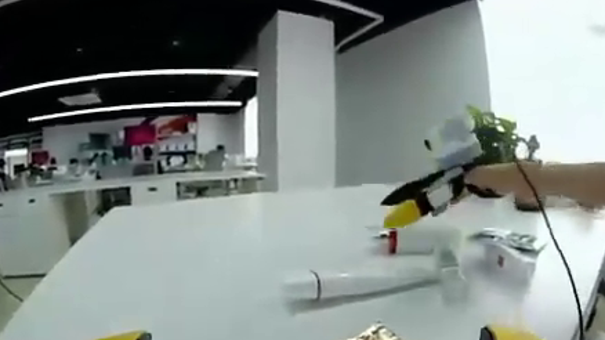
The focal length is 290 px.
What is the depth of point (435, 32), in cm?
253.8
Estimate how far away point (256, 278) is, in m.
0.383
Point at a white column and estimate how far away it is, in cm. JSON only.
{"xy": [297, 44], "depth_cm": 293.0}
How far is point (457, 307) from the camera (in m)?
0.277
